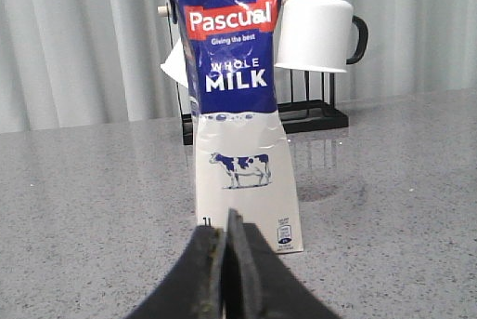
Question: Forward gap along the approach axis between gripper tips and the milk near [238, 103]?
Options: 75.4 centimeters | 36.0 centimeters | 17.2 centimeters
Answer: 17.2 centimeters

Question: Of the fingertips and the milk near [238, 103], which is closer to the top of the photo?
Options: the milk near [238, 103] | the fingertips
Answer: the milk near [238, 103]

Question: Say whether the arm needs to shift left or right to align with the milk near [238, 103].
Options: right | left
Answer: right

